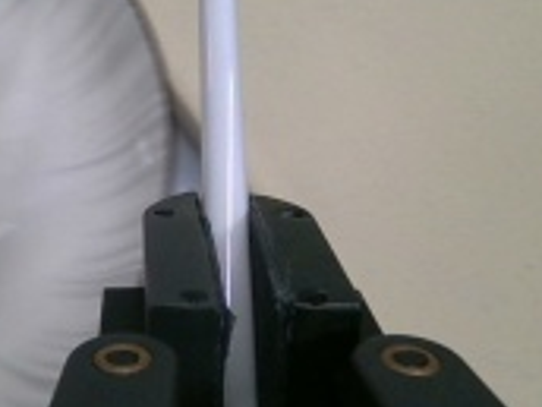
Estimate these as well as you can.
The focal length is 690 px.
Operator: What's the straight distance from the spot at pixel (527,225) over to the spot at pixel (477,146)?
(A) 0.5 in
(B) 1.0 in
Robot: (B) 1.0 in
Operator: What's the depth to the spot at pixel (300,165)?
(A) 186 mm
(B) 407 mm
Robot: (A) 186 mm
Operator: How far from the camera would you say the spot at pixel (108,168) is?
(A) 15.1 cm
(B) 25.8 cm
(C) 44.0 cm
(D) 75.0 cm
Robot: (A) 15.1 cm
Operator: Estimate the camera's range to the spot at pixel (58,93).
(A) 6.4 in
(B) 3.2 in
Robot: (A) 6.4 in
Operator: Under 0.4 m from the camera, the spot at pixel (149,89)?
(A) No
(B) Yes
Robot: (B) Yes
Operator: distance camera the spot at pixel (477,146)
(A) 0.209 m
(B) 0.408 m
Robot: (A) 0.209 m
